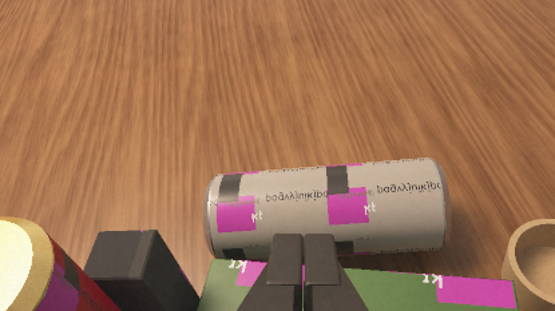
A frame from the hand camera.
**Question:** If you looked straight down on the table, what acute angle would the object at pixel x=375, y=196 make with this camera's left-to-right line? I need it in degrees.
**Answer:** 2°

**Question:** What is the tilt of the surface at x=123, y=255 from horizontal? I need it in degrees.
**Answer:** 0°

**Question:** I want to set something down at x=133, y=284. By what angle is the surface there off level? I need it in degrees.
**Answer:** 88°

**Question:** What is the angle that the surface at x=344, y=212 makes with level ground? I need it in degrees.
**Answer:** 39°

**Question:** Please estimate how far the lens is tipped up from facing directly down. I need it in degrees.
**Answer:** 43°

